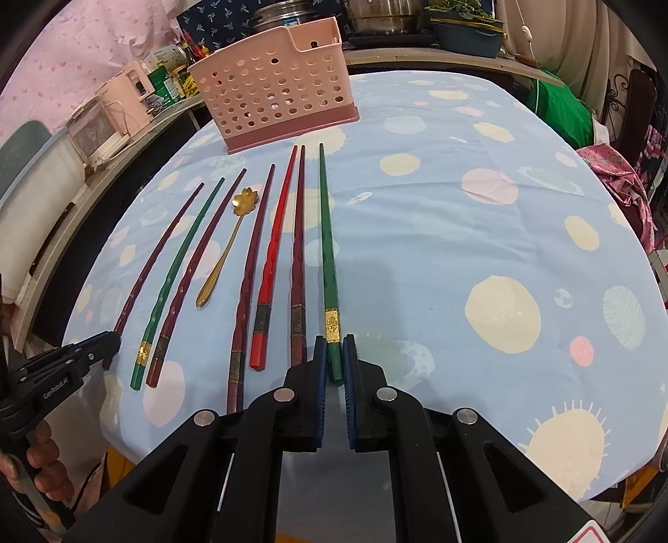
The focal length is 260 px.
Less than 6 in between the lens and the spot at pixel x=478, y=374?
A) Yes
B) No
A) Yes
what is distance of the spot at pixel x=297, y=172 to the camera
A) 9.1 in
B) 18.3 in
C) 36.7 in
A) 9.1 in
So how far is the spot at pixel x=492, y=105 from the spot at pixel x=543, y=173?
A) 58.8 in
B) 14.6 in
C) 7.2 in
D) 29.3 in
C) 7.2 in
Is it the case that the spot at pixel x=394, y=160 is closer to the camera than the spot at pixel x=459, y=484?
A) No
B) Yes
A) No
Quick one: depth of the spot at pixel x=326, y=245?
A) 13.5 in
B) 6.6 in
C) 9.5 in
B) 6.6 in
The spot at pixel x=543, y=173 is how far from the camera?
A) 3.2 in
B) 6.5 in
B) 6.5 in
Please report the distance between the lens and the spot at pixel x=492, y=105.
A) 14.4 in
B) 10.2 in
B) 10.2 in
